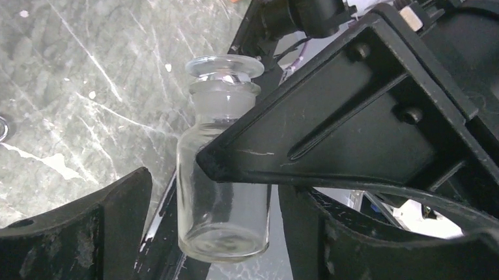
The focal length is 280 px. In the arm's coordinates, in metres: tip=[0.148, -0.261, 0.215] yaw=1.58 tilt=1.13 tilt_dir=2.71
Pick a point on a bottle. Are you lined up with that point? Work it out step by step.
Bottle: pixel (223, 209)
Spot straight below the gripper: (213, 172)
Gap right in the picture ≈ -0.015 m (measured parallel to the ground, though from here the point appears right of the landing spot)
Gap up in the picture ≈ -0.015 m
Picture right, in the arm's axes = (cos(yaw), sin(yaw)) = (cos(1.58), sin(1.58)) = (-0.009, 1.000)
Picture up, in the arm's axes = (-sin(yaw), cos(yaw)) = (-1.000, -0.009)
Move = gap right · picture right + gap up · picture up = -0.015 · (-0.009, 1.000) + (-0.015) · (-1.000, -0.009) = (0.015, -0.015) m
Target = tip + move = (0.148, -0.261) + (0.015, -0.015) = (0.163, -0.276) m
Distance to move = √(0.015² + (-0.015)²) = 0.021 m
Lined up (within 0.02 m)? 0.021 ≥ 0.02, so no
